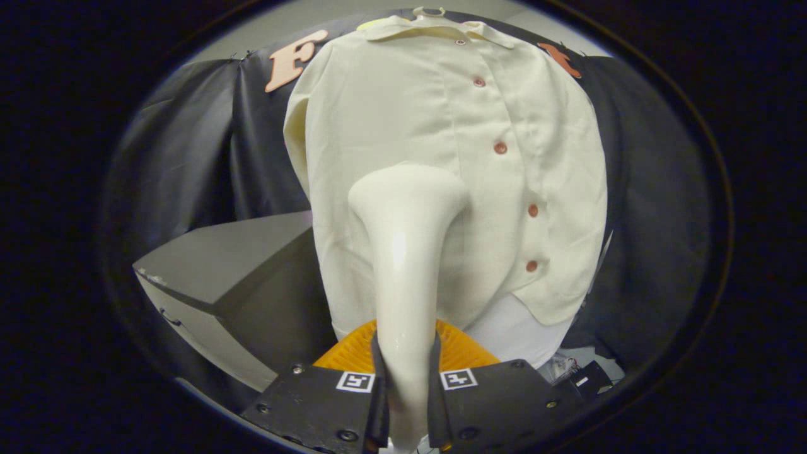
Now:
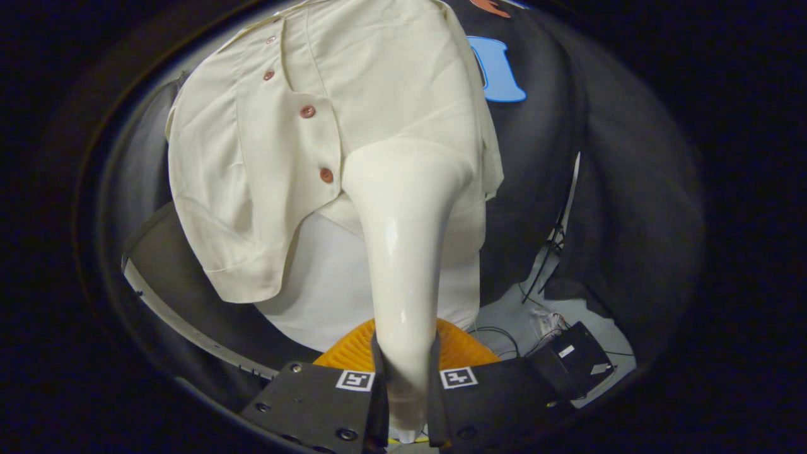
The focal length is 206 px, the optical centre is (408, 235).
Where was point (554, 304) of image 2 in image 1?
[569, 352]
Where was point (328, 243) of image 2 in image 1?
[506, 313]
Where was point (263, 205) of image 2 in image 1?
[477, 284]
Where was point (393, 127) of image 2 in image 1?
[572, 241]
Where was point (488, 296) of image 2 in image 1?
hidden
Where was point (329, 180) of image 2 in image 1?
[532, 271]
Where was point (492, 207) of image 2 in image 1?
hidden
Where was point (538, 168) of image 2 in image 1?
hidden
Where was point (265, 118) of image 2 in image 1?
[506, 209]
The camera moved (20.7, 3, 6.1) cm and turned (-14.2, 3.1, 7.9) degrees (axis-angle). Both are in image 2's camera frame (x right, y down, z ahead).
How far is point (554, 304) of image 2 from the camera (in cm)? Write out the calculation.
In image 1: (569, 352)
Lens distortion: too large to triangulate
Depth by eye ≈ 95.1 cm
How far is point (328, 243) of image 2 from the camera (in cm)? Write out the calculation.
In image 1: (506, 313)
Lens distortion: too large to triangulate
Depth by eye ≈ 19.7 cm
